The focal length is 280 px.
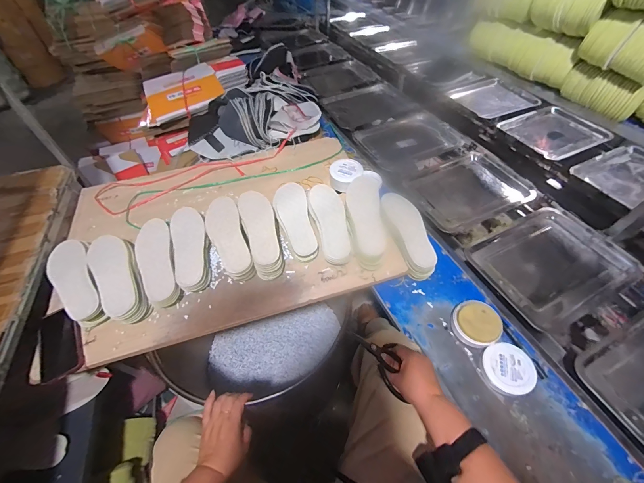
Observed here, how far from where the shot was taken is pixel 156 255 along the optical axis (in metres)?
0.712

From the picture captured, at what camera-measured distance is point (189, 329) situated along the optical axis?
657 millimetres

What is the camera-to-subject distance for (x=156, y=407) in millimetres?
1047

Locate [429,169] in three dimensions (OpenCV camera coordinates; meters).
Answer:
(0.382, -0.257, 1.007)

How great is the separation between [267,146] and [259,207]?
1.178ft

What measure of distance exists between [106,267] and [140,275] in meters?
0.080

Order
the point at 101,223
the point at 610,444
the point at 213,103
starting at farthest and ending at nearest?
the point at 213,103 → the point at 101,223 → the point at 610,444

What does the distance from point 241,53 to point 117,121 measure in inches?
36.64

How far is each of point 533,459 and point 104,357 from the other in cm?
89.6

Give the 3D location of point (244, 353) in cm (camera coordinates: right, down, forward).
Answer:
(-28.5, 41.3, 104.4)

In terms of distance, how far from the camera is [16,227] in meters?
0.759

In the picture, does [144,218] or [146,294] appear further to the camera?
[144,218]

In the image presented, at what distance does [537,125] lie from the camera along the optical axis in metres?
1.171

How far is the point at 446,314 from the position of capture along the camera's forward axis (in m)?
0.696

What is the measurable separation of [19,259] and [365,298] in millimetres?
1035

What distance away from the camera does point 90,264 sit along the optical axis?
67.9 cm

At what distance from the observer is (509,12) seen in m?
0.629

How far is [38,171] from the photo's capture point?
0.879 m

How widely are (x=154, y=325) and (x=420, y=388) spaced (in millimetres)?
590

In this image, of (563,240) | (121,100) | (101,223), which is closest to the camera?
(563,240)

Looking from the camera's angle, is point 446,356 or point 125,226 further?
point 125,226

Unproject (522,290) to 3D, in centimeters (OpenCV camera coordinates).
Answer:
(89.2, 21.8, 125.6)

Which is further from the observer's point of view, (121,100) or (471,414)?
(121,100)
